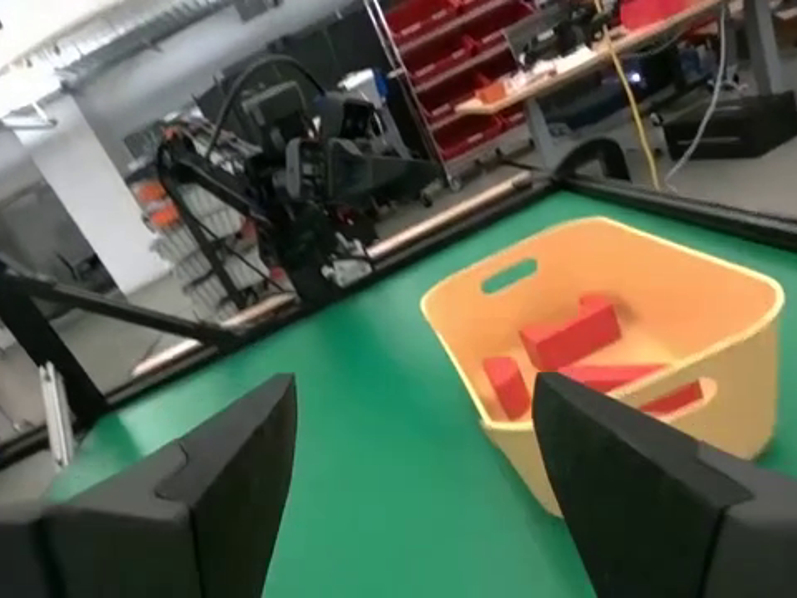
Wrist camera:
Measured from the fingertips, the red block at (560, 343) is 11 inches away.
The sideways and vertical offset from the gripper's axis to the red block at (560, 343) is 5 inches to the right and 4 inches down.
